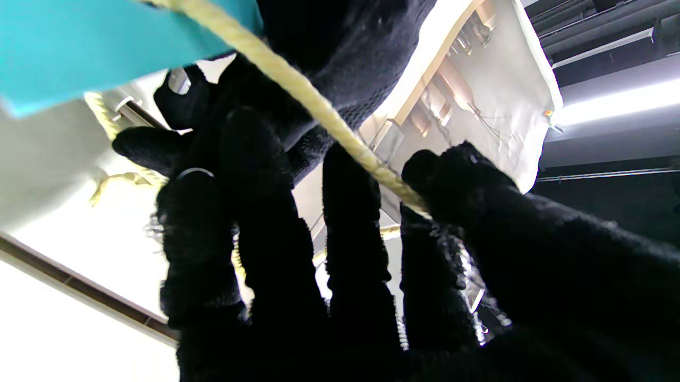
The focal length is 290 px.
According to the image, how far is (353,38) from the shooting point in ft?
0.288

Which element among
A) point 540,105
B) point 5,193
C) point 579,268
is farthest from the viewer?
point 540,105

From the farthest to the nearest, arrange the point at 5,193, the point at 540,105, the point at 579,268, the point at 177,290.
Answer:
the point at 540,105, the point at 5,193, the point at 177,290, the point at 579,268

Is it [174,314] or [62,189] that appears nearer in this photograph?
[174,314]

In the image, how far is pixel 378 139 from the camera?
63.2 centimetres

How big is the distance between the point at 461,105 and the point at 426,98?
5.32 inches

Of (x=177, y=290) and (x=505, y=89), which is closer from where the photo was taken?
(x=177, y=290)

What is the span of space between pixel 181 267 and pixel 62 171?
17.4 centimetres

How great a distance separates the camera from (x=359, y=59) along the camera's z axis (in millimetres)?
93

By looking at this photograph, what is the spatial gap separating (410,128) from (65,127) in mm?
615

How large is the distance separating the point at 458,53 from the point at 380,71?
31.89 inches

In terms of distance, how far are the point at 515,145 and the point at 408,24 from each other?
38.39 inches

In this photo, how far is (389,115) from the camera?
0.646 metres

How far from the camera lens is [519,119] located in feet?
3.066

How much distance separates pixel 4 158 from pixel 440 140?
736 mm

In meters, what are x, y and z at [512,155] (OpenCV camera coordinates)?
(0.537, -0.124, 0.890)

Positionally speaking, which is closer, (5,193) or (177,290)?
(177,290)

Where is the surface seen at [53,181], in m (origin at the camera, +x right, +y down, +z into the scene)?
(-0.176, -0.009, 0.177)

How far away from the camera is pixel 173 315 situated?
0.074 metres

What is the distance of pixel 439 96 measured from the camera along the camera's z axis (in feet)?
2.405

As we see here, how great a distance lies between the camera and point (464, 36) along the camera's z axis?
2.584 ft

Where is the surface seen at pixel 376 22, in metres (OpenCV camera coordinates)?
(0.012, -0.053, 0.089)

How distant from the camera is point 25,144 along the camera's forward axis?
0.554 feet
